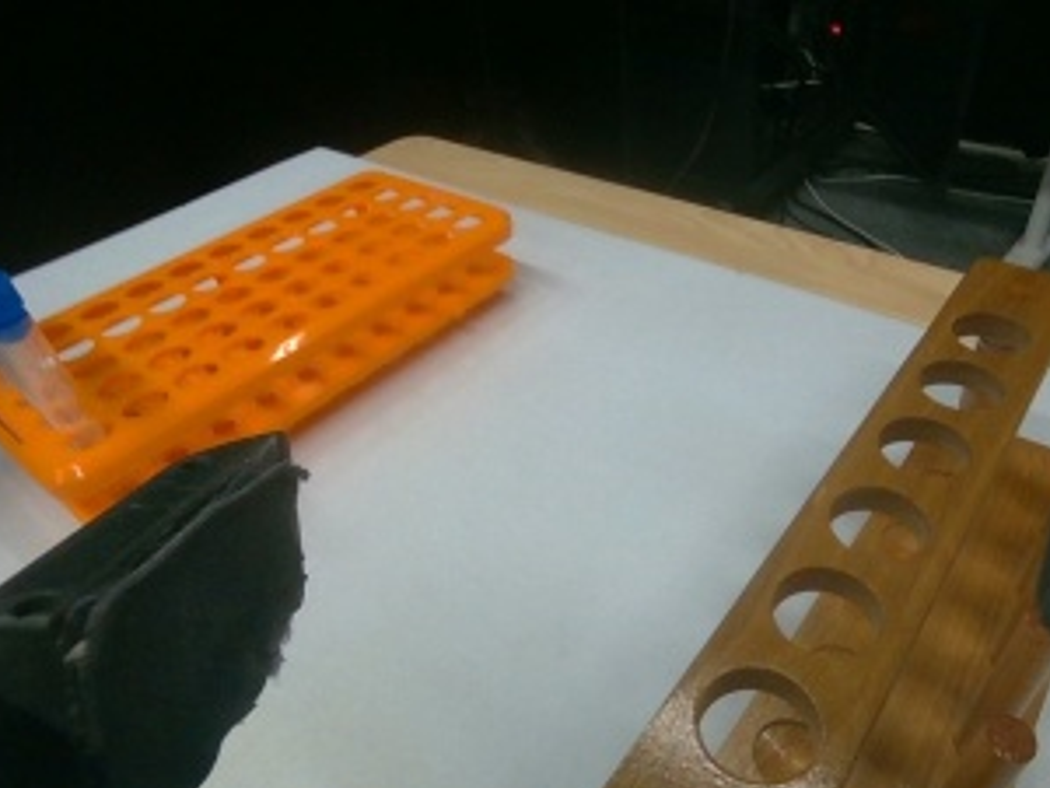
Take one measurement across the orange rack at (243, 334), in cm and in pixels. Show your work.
Physical size ~ 23.8 cm
Opposite edges: (10, 447), (505, 218)
Size in pixels = sqrt((505 - 10)**2 + (447 - 218)**2) = 545 px
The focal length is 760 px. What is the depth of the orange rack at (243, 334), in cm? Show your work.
Distance = focal length * physical size / size in pixels = 760 * 23.8 / 545 = 33.2 cm
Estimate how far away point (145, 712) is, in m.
0.061
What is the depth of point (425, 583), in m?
0.281
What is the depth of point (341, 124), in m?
1.432
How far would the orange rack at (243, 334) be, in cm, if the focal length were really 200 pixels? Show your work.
Distance = focal length * physical size / size in pixels = 200 * 23.8 / 545 = 8.7 cm
